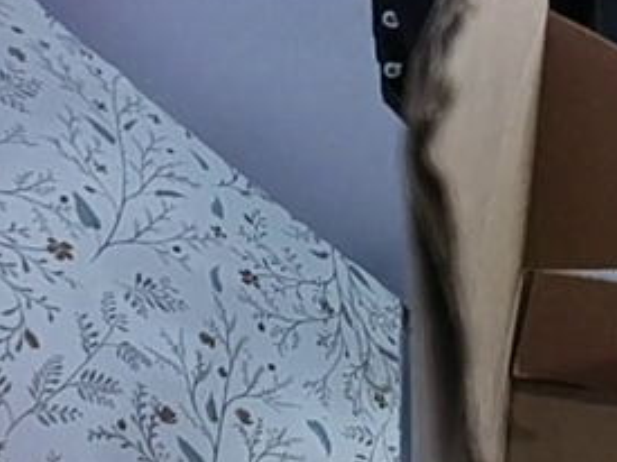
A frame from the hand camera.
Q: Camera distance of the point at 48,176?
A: 47.6 cm
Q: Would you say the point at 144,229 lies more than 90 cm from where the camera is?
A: No
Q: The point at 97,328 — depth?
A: 40.5 cm
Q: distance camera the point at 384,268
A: 75.5 cm
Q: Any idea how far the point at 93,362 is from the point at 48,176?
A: 14.7 cm
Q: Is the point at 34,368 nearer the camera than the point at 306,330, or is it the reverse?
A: The point at 34,368
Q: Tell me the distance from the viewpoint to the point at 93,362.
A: 38.4 cm
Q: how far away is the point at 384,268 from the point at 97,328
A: 39.9 cm
